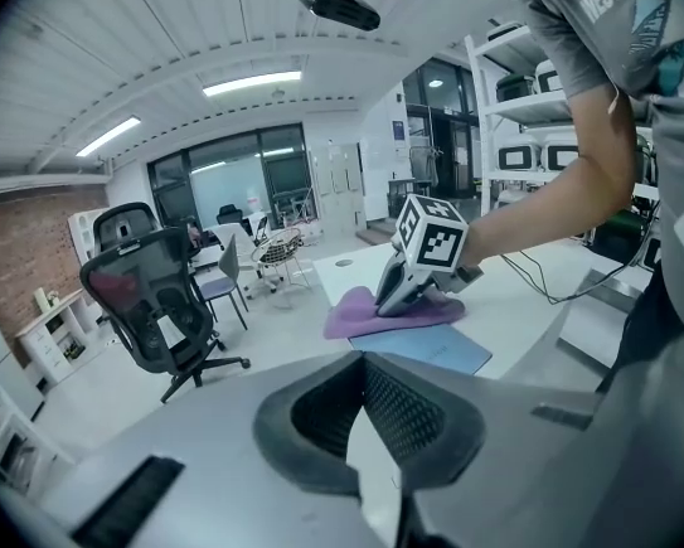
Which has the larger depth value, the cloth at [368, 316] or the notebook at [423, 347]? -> The cloth
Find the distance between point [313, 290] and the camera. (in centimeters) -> About 213.5 centimeters
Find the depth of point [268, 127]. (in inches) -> About 129.5 inches
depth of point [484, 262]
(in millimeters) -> About 457 millimeters
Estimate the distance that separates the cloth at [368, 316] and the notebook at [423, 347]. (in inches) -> About 4.2 inches
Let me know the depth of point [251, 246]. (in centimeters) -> About 184.6 centimeters
